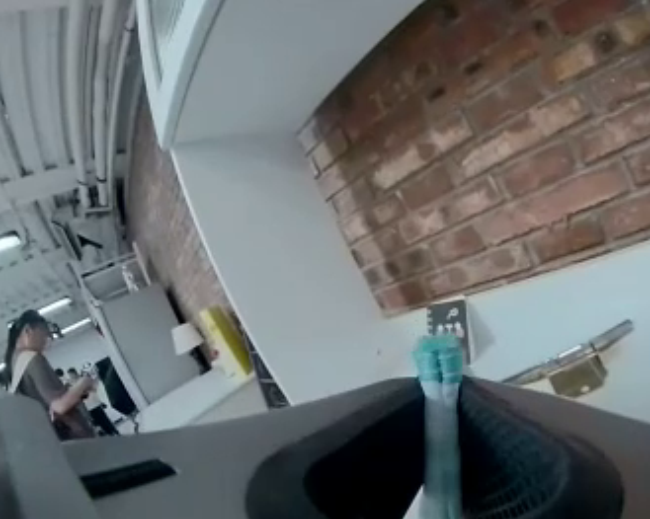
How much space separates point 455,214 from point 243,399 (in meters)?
1.124

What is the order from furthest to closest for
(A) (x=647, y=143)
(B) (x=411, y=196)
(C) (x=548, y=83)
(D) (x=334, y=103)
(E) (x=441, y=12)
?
1. (D) (x=334, y=103)
2. (B) (x=411, y=196)
3. (E) (x=441, y=12)
4. (C) (x=548, y=83)
5. (A) (x=647, y=143)

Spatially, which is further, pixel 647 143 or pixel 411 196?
pixel 411 196

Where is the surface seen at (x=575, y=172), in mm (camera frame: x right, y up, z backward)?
(330, 119, -292)

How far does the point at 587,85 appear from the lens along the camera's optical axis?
0.240 meters

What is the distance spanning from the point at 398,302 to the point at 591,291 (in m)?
0.422

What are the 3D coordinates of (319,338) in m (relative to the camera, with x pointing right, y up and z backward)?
(-0.013, -0.132, -0.515)

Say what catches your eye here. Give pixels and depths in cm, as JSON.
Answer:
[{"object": "pouch", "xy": [579, 377], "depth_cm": 20.6}]

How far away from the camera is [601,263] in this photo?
0.245 meters

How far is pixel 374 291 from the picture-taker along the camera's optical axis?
0.692m

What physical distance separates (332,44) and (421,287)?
45.9cm

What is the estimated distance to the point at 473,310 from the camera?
40.5 centimetres

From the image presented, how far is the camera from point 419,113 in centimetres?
45.0

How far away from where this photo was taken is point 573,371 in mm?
213

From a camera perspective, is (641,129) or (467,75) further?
(467,75)

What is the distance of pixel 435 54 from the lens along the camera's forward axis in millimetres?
390

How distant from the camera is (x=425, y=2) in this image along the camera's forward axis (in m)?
0.367

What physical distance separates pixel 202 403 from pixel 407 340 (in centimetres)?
109.3
